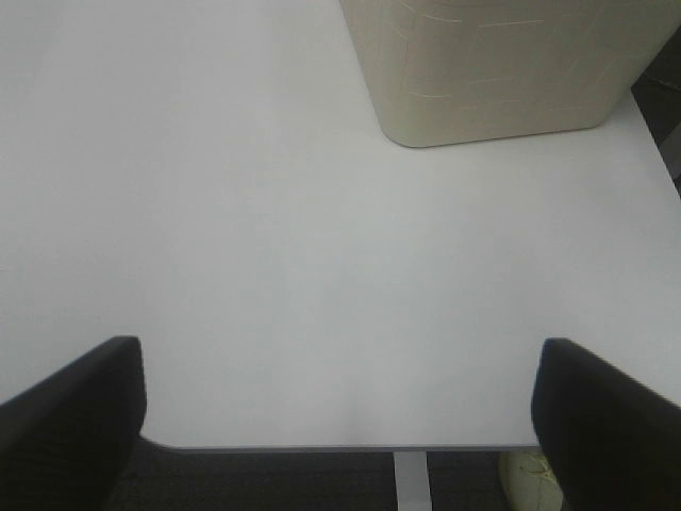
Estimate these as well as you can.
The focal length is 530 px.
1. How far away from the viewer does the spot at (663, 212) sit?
approx. 442 millimeters
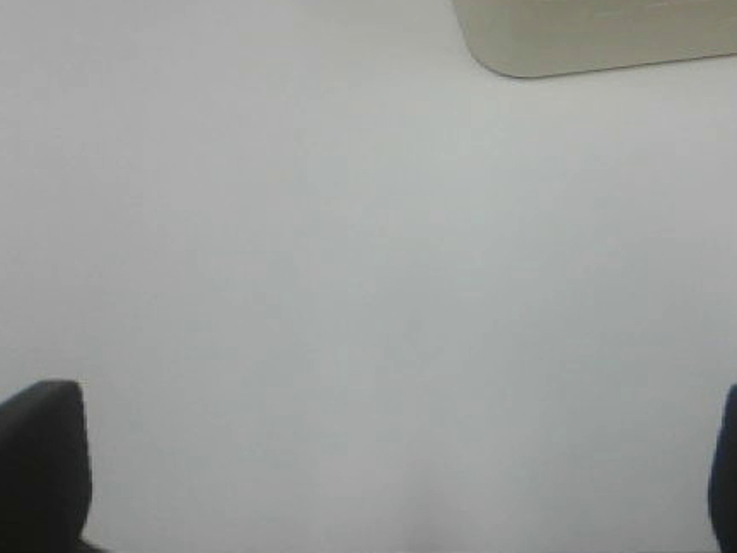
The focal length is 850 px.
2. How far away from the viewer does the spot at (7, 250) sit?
approx. 401 millimeters
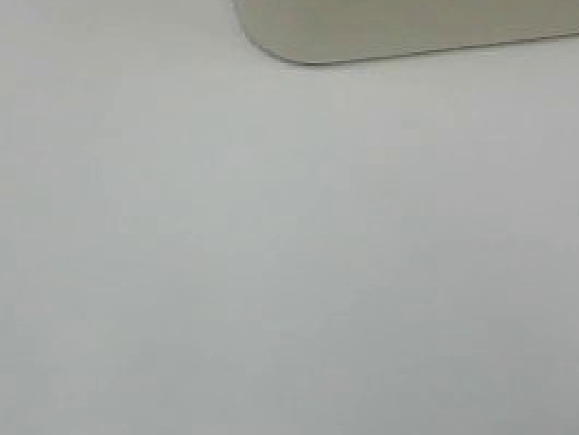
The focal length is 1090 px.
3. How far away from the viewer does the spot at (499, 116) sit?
approx. 474 millimeters
